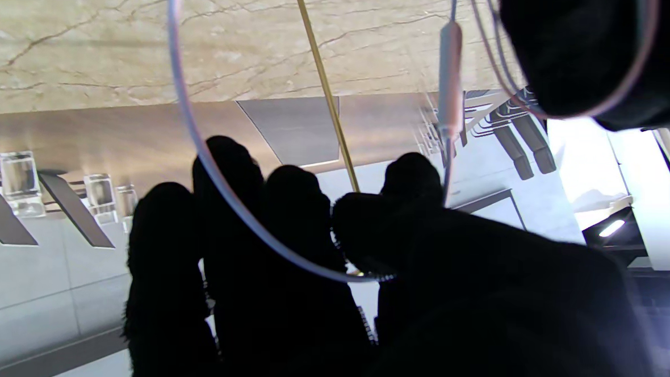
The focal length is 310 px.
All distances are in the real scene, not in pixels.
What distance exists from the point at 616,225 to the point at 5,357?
18.097ft

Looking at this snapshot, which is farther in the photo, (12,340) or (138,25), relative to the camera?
(12,340)

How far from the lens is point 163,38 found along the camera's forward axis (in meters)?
0.30

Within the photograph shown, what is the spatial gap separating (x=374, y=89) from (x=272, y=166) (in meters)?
0.25

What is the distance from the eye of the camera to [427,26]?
0.43 meters

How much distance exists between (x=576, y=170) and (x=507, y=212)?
3.82 meters

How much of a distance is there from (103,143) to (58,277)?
0.18 m

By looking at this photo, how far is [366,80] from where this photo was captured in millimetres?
549

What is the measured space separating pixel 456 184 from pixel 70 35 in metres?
0.85

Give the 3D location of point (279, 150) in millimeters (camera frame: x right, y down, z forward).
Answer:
(-98, -67, 548)

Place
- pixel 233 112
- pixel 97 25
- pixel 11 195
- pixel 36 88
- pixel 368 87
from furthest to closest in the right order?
pixel 368 87, pixel 233 112, pixel 11 195, pixel 36 88, pixel 97 25

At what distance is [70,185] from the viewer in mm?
386

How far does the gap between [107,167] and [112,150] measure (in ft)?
0.09

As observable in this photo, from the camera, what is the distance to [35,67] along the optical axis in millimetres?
286

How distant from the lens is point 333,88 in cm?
54.1

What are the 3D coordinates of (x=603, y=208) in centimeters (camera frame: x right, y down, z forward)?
(335.0, 25.2, 395.0)

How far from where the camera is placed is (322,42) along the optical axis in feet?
1.29

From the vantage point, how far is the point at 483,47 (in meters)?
0.56

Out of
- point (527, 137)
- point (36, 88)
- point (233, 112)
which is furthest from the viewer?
point (527, 137)

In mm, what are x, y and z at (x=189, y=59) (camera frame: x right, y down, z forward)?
(-167, -148, 347)

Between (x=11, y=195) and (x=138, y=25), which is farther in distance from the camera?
(x=11, y=195)

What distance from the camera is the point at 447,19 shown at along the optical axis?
0.43 metres
